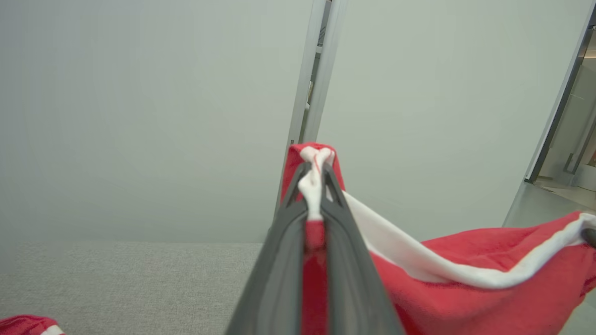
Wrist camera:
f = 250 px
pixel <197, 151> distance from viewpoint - 612mm
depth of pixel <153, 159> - 592mm
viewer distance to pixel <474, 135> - 809mm
